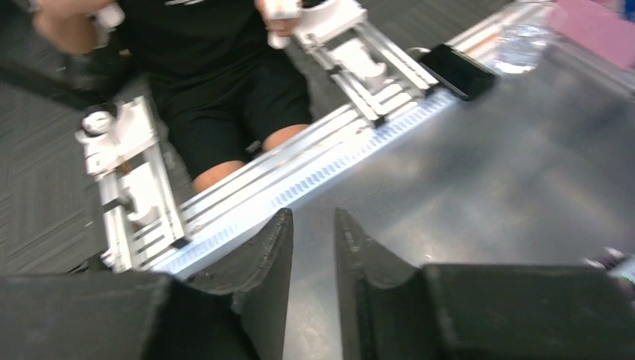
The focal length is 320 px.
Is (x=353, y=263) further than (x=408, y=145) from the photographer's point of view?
No

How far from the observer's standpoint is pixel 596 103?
1.685 ft

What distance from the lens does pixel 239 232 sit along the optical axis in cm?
57.1

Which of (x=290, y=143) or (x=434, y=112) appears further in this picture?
(x=290, y=143)

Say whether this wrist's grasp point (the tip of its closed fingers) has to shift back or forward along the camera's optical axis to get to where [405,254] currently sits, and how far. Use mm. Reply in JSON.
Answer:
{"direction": "forward", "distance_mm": 330}

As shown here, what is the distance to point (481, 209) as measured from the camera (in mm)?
481

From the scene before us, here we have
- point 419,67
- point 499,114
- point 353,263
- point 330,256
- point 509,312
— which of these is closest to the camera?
point 509,312

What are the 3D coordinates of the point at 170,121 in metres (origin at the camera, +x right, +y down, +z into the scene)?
(-0.347, -0.135, 0.771)

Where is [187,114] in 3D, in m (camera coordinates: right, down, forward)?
(-0.295, -0.148, 0.747)

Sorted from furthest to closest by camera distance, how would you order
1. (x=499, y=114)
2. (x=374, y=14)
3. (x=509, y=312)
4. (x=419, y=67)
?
1. (x=374, y=14)
2. (x=419, y=67)
3. (x=499, y=114)
4. (x=509, y=312)

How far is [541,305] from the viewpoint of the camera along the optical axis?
32 mm

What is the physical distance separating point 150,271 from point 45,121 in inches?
82.06

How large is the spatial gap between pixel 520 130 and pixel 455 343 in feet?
1.967

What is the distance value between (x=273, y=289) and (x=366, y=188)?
1.536 ft

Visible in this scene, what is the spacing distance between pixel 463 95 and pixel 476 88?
1.03 inches

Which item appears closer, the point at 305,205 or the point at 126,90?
the point at 305,205

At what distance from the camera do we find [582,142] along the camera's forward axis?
49.0 cm

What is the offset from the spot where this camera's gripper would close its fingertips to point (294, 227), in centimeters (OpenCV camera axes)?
(-2.7, 6.6, 39.9)

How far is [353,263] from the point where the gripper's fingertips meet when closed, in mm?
67

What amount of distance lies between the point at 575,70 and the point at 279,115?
0.559 meters

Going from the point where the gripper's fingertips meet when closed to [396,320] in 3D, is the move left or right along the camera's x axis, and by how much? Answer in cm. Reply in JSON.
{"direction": "right", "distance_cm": 1.9}

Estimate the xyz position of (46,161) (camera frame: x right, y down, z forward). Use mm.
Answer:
(-1534, -94, 1818)

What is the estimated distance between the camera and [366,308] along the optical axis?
0.197ft

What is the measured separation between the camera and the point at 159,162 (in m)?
0.636

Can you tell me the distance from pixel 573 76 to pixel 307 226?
0.525 m

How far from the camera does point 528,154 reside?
0.503 meters

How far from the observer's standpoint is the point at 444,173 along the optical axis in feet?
1.719
